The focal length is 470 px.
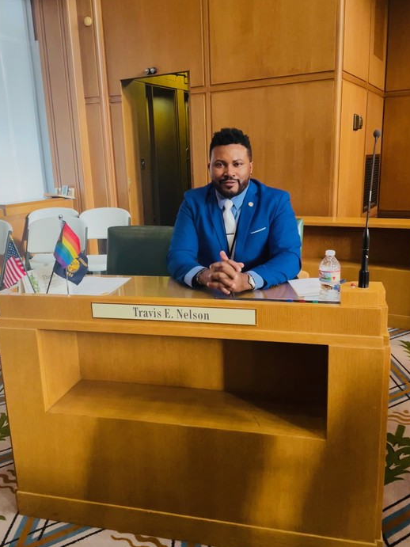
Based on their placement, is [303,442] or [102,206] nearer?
[303,442]

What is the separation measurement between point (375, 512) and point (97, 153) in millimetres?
5125

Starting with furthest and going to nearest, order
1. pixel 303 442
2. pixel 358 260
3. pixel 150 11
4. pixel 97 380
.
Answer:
pixel 150 11 > pixel 358 260 > pixel 97 380 > pixel 303 442

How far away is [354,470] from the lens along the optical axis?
5.23 feet

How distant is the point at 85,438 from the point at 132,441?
0.64 ft

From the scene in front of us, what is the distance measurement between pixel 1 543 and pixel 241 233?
1.63 m

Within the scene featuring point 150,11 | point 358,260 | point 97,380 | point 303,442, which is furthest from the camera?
point 150,11

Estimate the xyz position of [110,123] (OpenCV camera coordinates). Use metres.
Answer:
(-1.14, -1.81, 5.69)

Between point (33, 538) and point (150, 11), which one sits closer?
point (33, 538)

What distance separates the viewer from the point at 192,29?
493 cm

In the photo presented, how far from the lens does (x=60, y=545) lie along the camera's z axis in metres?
1.83

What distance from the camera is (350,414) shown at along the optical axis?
1.56 meters

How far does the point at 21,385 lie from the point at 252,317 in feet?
3.14

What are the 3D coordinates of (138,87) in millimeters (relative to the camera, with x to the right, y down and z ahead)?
(-857, -2383, 6040)

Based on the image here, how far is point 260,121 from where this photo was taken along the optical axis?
191 inches

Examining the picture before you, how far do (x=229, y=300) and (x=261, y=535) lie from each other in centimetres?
88

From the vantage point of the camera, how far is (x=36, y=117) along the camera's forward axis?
19.5 ft

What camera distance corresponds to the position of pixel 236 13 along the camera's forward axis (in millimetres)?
4705

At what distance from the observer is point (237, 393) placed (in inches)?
74.2

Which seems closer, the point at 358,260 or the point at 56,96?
the point at 358,260

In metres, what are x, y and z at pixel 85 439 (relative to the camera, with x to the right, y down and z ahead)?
(-0.46, 0.64, 1.82)

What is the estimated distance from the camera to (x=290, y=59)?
4.58m

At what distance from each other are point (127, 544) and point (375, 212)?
18.2 feet
